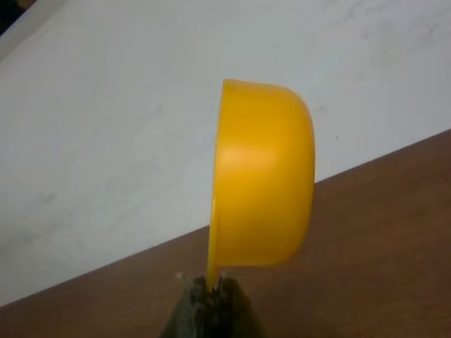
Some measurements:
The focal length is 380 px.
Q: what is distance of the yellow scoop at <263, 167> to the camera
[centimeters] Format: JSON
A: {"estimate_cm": 9.3}
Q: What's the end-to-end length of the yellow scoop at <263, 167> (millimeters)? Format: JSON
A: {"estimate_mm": 50}
